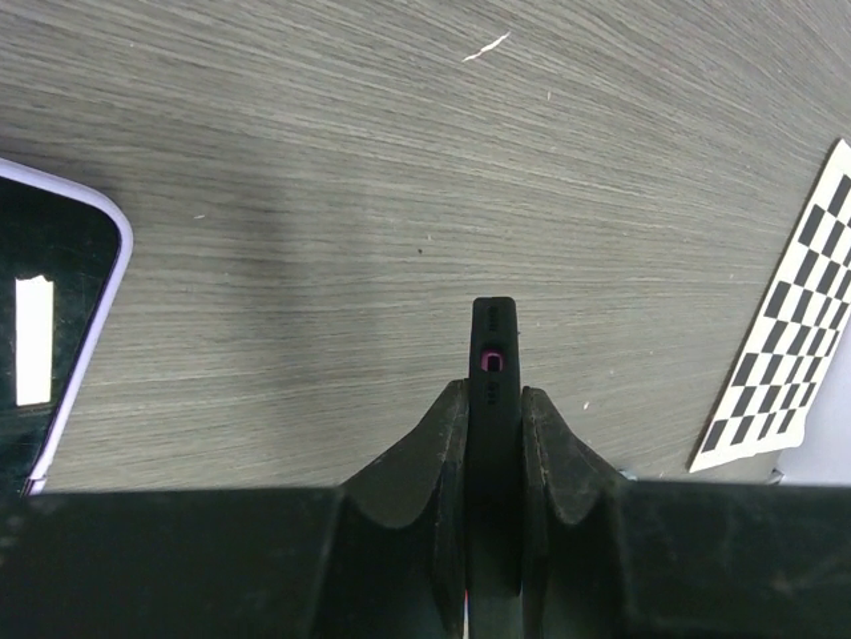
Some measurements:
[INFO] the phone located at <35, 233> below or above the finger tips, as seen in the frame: Above.
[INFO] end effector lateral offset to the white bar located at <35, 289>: Left: 12.3 centimetres.
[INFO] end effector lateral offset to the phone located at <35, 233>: Left: 11.9 centimetres.
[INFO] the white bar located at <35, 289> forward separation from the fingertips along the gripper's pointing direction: 2.4 centimetres.
